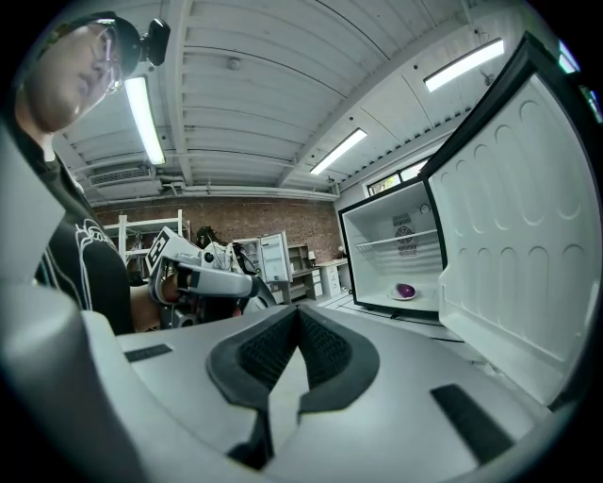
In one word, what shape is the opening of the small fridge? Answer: Rectangular
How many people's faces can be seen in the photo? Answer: Just one
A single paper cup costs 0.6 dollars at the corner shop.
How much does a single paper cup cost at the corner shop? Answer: A single paper cup costs 0.6 dollars.
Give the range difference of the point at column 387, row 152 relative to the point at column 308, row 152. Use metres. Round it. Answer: 0.5 meters.
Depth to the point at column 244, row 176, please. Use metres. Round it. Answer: 3.0 meters.
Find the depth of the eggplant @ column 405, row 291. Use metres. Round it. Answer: 0.5 meters.
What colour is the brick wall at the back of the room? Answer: Reddish brown
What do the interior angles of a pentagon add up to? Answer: The interior angles of a pentagon add up to 540 degrees.
